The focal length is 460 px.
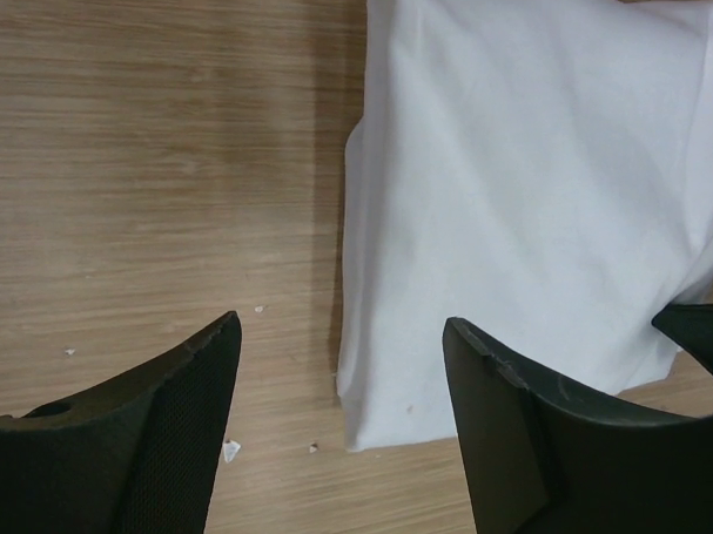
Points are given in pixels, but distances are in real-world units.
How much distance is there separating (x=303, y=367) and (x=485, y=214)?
0.120 metres

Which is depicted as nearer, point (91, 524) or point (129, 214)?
point (91, 524)

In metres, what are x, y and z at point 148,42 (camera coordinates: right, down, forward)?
(-0.071, -0.076, 0.155)

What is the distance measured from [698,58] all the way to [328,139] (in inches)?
6.31

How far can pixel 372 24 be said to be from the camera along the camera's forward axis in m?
0.156

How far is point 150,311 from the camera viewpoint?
199mm

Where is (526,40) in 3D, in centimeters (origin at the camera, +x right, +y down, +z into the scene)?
(6.1, -8.1, 16.3)

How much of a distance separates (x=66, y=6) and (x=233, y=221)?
0.089 metres

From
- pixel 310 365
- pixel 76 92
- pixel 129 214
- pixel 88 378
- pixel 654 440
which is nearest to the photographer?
pixel 654 440

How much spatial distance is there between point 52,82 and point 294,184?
0.090 meters

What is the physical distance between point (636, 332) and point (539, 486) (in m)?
0.225

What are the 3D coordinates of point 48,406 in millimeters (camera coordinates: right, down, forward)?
(-50, 23, 75)

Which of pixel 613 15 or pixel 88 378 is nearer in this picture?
pixel 613 15

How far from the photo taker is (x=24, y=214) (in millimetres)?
167

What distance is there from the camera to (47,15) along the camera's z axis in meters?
0.144

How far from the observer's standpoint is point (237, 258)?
0.657 ft

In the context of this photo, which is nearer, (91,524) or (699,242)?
(91,524)

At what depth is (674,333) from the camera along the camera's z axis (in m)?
0.273

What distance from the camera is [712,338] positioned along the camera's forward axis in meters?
0.262

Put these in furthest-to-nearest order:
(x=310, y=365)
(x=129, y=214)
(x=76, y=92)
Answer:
(x=310, y=365), (x=129, y=214), (x=76, y=92)

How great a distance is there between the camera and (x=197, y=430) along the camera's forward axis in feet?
0.339

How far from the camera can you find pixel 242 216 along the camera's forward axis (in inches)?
7.57

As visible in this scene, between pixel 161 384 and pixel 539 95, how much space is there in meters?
0.161
